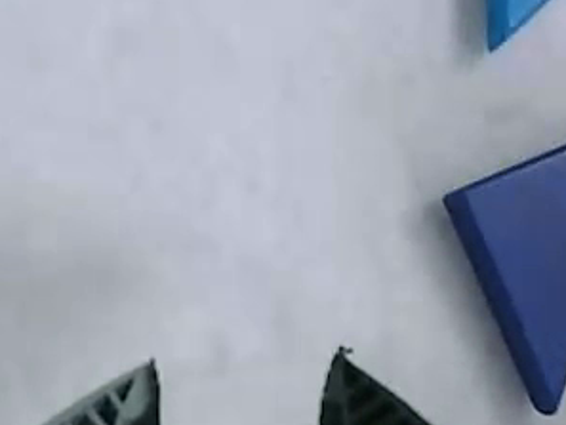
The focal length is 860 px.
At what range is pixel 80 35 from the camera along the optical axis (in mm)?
172

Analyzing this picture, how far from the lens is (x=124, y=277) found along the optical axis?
16.6 centimetres

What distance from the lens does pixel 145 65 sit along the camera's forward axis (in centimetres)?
17.4

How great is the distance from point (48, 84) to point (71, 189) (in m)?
0.022

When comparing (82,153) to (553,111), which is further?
(553,111)

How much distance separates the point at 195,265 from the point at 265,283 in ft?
0.048

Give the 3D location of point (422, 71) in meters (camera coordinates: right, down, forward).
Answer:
(0.029, -0.030, 0.186)

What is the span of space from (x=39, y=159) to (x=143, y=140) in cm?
2.1

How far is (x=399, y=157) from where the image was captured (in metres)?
0.182

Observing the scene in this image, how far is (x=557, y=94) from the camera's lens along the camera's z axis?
0.191 m

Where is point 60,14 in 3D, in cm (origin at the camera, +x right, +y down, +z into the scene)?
(-4.5, -4.0, 17.2)

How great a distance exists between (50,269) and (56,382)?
0.022 m

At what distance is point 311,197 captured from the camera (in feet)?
0.579

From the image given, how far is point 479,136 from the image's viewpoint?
18.6 centimetres

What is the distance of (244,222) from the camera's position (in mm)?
173

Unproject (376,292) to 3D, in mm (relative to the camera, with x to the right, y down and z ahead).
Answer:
(19, 16, 176)

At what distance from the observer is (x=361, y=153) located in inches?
7.09
